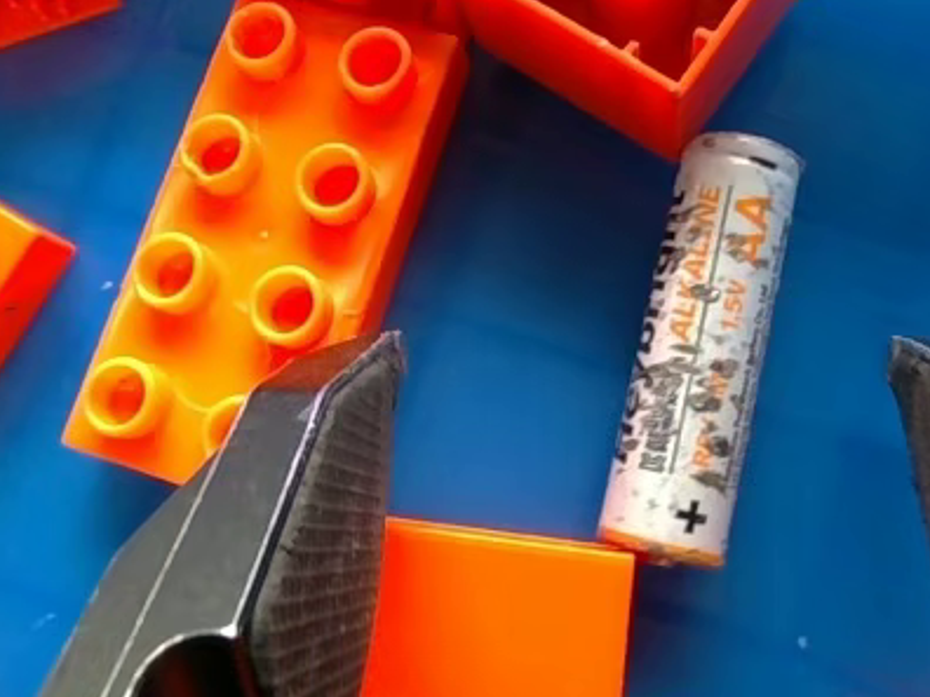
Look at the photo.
Prompt: Whats the length of the battery
Use inches. Reply in plain English.
Response: The maximum extent of the battery is roughly 1.9 in.

Prompt: What's the actual width across the battery? Use inches. Reply in plain English.
Response: The real width of the battery is roughly 0.5 in.

Prompt: How far off is the battery from whoever took this picture? Use inches. Reply in plain English.
Response: In camera coordinates, the battery has a depth of 4.0 in.

